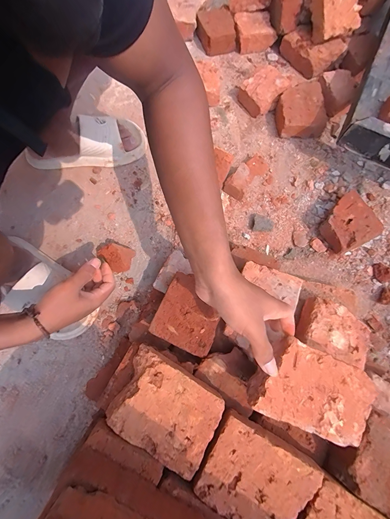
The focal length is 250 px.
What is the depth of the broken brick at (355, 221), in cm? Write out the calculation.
Opposite edges: (326, 242), (370, 207)
Actual span ≈ 12.2 cm
Apparent span = √((370 − 326)² + (242 − 207)²) = 56 px
Depth = focal length × actual span / apparent span = 250 × 12.2 / 56 = 54.5 cm
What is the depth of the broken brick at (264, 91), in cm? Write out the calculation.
Opposite edges: (277, 69), (245, 110)
Actual span ≈ 13.2 cm
Apparent span = √((277 − 245)² + (110 − 69)²) = 52 px
Depth = focal length × actual span / apparent span = 250 × 13.2 / 52 = 63.5 cm
